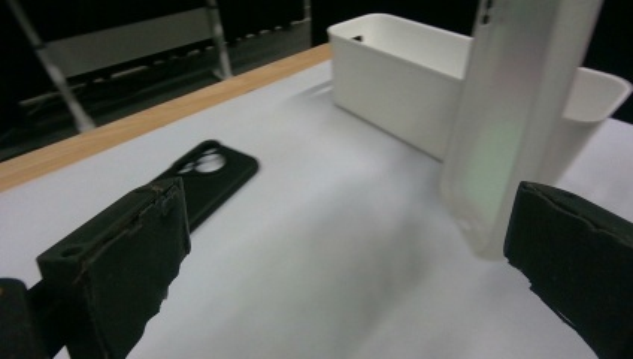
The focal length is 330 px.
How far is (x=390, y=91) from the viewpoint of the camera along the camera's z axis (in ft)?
1.122

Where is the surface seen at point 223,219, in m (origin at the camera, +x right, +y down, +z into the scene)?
(-0.083, 0.035, 0.288)

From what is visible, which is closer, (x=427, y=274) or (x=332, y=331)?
(x=332, y=331)

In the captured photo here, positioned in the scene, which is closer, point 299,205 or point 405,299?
point 405,299

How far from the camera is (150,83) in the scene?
1.878 metres

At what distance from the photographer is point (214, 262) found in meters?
0.256

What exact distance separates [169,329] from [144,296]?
177mm

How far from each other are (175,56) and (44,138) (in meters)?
0.932

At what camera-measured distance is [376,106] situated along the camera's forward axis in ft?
1.208

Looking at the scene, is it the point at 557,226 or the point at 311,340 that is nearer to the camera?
the point at 557,226

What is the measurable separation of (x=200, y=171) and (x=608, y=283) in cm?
31.2

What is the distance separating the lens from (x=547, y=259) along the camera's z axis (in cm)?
7.7

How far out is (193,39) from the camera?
65.61 inches

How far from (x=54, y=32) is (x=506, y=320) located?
5.947 feet

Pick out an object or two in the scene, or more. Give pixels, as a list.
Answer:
- translucent case (515, 112)

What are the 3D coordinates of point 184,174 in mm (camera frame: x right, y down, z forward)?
(-129, -6, 317)

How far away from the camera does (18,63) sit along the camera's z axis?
4.798 feet

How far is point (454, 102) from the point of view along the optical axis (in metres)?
0.291
